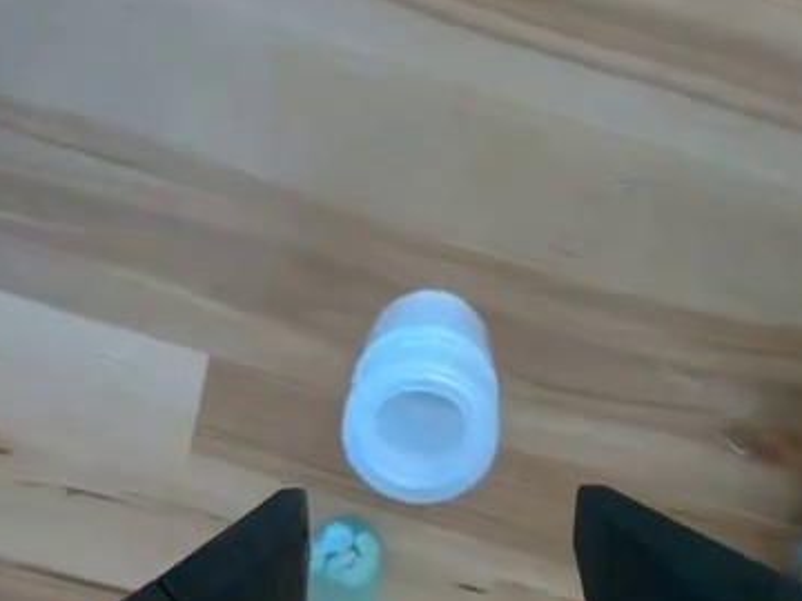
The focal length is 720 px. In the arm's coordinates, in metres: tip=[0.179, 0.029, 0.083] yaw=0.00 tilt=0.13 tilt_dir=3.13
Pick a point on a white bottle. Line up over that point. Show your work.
White bottle: at (422, 404)
Spot straight below the gripper: (466, 415)
Offset right in the picture ≈ -0.009 m
Offset up in the picture ≈ 0.002 m
Picture right, in the arm's axes = (cos(yaw), sin(yaw)) = (cos(0.00), sin(0.00)) = (1.000, 0.000)
Picture up, in the arm's axes = (-sin(yaw), cos(yaw)) = (0.000, 1.000)
Move = offset right × picture right + offset up × picture up = -0.009 × (1.000, 0.000) + 0.002 × (0.000, 1.000) = (-0.009, 0.002) m
Goal = tip + move = (0.179, 0.029) + (-0.009, 0.002) = (0.170, 0.031) m
Length of the move = √((-0.009)² + 0.002²) = 0.009 m
Already lined up (within 0.02 m)? 0.009 < 0.02, so yes
